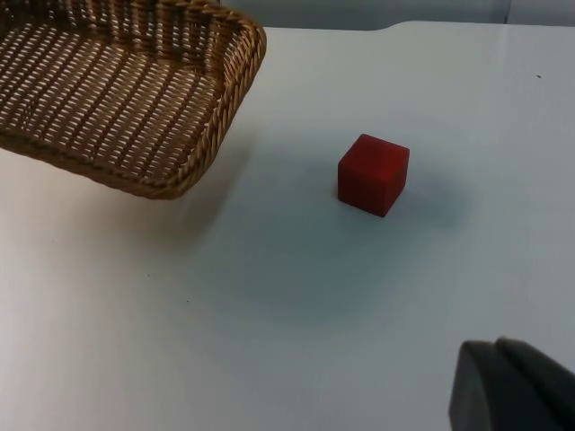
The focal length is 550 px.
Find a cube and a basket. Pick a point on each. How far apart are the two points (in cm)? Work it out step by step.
Cube: pixel (373, 174), depth ≈ 48.0 cm
Basket: pixel (135, 99), depth ≈ 48.5 cm
Difference across the image ≈ 21.9 cm
Depth difference = 48.5 - 48.0 = 0.5 cm
Straight-line distance = √(difference across the image² + depth difference²) = √(21.9² + 0.5²) = 21.9 cm
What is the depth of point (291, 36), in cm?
74.2
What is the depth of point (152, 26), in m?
0.50
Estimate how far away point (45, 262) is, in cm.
50.5
